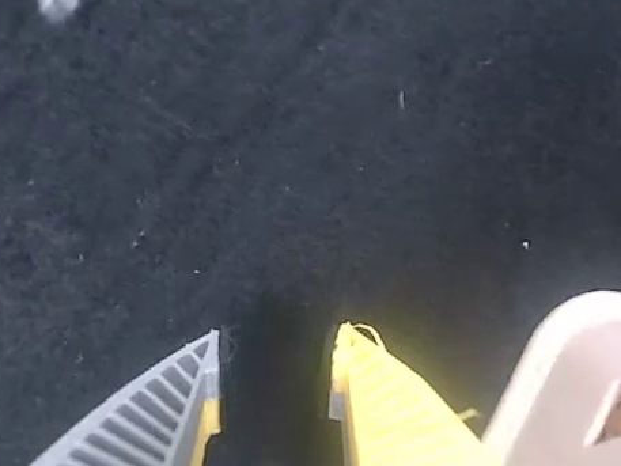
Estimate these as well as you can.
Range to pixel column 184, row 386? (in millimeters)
107
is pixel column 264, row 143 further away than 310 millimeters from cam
nope
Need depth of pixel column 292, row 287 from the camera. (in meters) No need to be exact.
0.13
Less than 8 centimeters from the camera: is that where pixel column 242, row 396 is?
nope
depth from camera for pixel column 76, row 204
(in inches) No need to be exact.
5
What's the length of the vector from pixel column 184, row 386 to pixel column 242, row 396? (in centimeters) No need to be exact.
3
